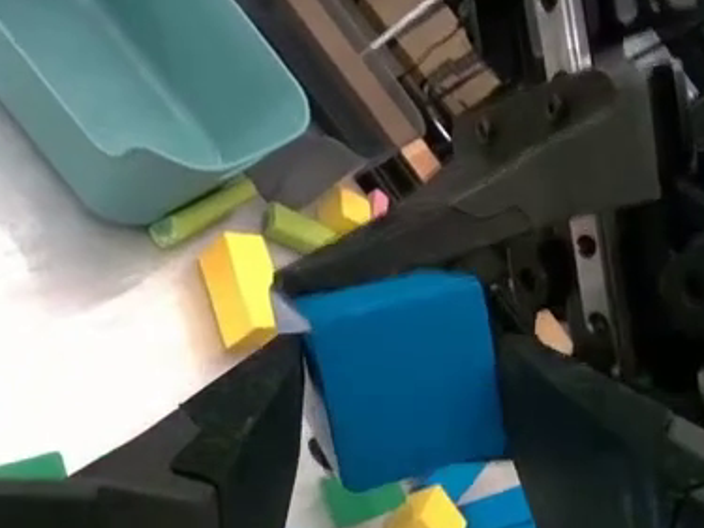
From this vantage point, how far off is the point at (111, 8)? (Unit: m) Leave out the unit. -> 0.403
Which is at less depth: the blue block located at (402, 365) or the point at (8, 258)? -> blue block located at (402, 365)
What's the camera's distance to the point at (558, 190)? (Unit: m) Leave out the unit. -> 0.129
How far is the point at (524, 228) from me, looking through this camera? (Unit: m) Leave out the unit. -> 0.129
